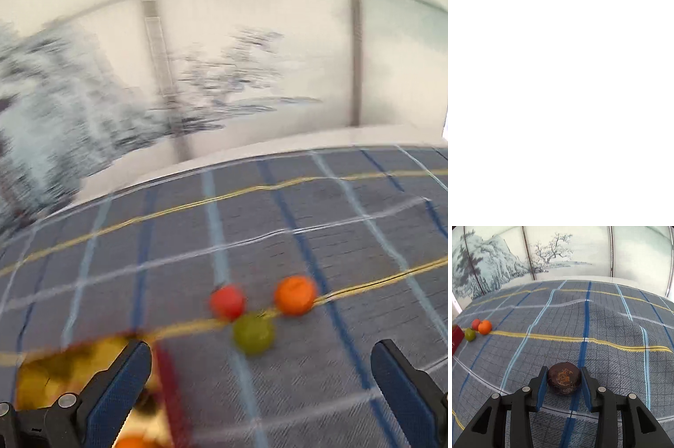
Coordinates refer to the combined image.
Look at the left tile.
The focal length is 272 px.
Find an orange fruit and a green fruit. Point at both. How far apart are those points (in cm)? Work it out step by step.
Orange fruit: pixel (295, 295), depth ≈ 25.0 cm
Green fruit: pixel (253, 334), depth ≈ 22.5 cm
Gap across the image ≈ 4.9 cm
Depth gap = 25.0 - 22.5 = 2.5 cm
Distance = √(gap across the image² + depth gap²) = √(4.9² + 2.5²) = 5.5 cm
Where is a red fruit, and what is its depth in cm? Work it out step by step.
Location: (227, 303)
Edge pixels: (212, 314), (242, 291)
Span in the image = √((242 - 212)² + (314 - 291)²) = 38 px
Physical span ≈ 3.7 cm
Depth = focal length × physical span / span in the image = 272 × 3.7 / 38 = 26.5 cm
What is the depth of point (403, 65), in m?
0.571
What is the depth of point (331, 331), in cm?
24.9
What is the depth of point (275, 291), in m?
0.263
